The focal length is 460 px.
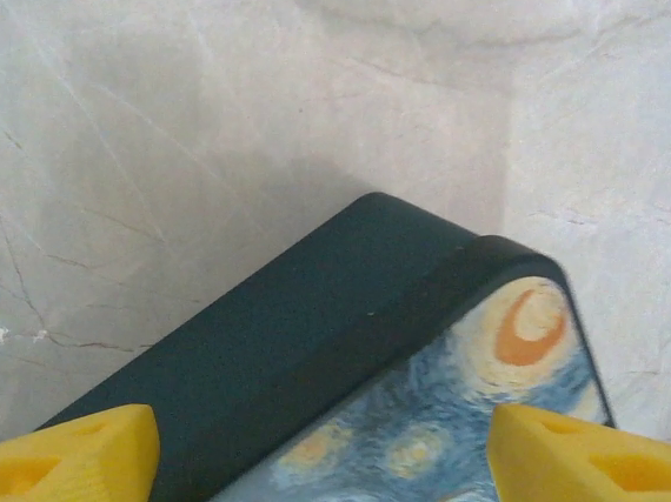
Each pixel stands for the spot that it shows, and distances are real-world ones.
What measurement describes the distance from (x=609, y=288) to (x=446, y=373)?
168 millimetres

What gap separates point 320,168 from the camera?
0.152 metres

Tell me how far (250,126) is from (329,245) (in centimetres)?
4.3

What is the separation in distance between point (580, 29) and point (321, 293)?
0.461 ft

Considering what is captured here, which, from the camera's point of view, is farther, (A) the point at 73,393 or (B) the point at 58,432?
(A) the point at 73,393

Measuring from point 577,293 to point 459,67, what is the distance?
0.405ft

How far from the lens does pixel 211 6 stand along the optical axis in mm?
126

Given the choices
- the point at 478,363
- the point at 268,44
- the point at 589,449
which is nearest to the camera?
the point at 589,449

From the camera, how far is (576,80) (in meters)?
0.178

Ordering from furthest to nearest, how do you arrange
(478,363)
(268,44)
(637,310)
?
(637,310) > (268,44) > (478,363)

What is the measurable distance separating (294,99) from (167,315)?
0.081 meters

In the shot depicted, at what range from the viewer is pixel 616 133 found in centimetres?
19.4

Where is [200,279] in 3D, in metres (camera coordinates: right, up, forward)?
(-0.044, -0.009, 0.150)

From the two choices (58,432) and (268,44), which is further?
(268,44)

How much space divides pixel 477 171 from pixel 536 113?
0.103 feet

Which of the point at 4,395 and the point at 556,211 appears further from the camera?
the point at 556,211

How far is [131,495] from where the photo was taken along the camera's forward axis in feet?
0.264

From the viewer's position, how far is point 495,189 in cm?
18.1

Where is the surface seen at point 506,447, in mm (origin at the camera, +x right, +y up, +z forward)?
(32, -37, 86)

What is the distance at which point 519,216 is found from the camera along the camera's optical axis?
19.0 centimetres

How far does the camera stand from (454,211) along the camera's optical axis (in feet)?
0.583

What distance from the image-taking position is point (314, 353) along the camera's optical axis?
4.06 inches

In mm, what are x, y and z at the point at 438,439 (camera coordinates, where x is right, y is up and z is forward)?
(23, -42, 104)
